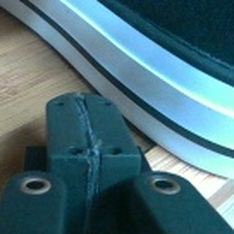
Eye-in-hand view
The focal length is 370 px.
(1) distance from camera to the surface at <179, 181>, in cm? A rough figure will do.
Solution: 8 cm
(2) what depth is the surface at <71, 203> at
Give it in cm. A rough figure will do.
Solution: 8 cm
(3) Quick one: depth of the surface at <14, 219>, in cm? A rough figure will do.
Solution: 6 cm
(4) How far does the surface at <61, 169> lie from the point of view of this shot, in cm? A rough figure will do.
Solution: 8 cm
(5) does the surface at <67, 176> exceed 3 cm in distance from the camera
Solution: yep
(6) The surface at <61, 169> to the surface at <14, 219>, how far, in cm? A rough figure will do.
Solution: 2 cm
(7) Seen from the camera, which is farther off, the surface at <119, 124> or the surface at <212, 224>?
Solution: the surface at <119, 124>
